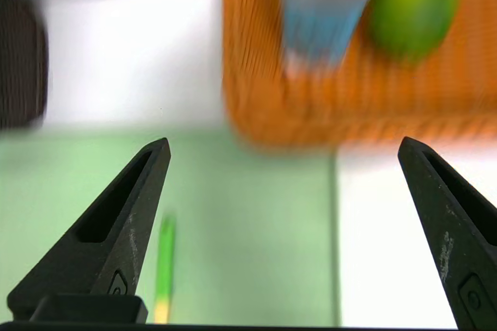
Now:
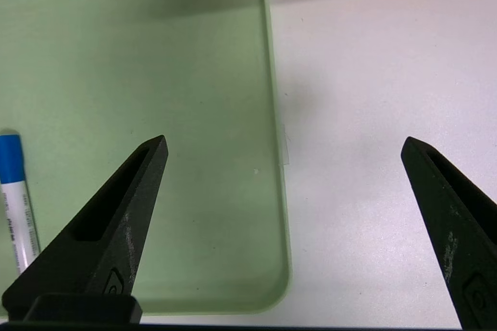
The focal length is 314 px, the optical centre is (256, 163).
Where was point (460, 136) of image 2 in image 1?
hidden
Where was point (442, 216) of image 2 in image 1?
on the gripper
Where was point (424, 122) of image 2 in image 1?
hidden
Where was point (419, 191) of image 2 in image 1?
on the gripper
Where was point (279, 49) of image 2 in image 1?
[342, 197]
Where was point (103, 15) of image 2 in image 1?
[205, 155]
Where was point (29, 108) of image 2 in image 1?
hidden
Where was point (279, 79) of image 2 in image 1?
[340, 220]
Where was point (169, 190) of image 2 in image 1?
[241, 302]
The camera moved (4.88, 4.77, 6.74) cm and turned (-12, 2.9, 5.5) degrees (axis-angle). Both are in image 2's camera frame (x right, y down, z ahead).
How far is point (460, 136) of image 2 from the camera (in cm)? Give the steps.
Match in image 1: hidden, so can't triangulate
Estimated depth ≈ 22.6 cm
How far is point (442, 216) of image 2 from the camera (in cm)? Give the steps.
Match in image 1: it moves with the camera, so can't triangulate
Estimated depth ≈ 9.7 cm
